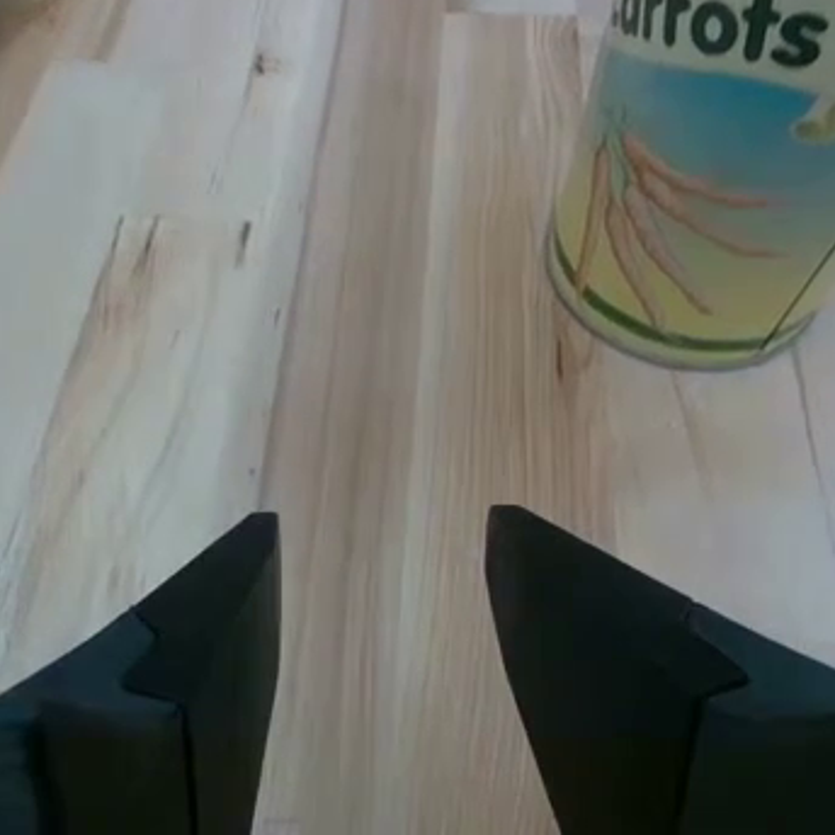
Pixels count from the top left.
How far off is the carrot label at column 751, row 156 from the fingertips in each gripper direction?
(1) 0.068 m right, then 0.050 m down, then 0.048 m forward
(2) 0.068 m left, then 0.050 m up, then 0.048 m forward
(3) 0.068 m left, then 0.050 m down, then 0.048 m forward
(4) 0.068 m right, then 0.050 m up, then 0.048 m forward
-> (4) 0.068 m right, then 0.050 m up, then 0.048 m forward
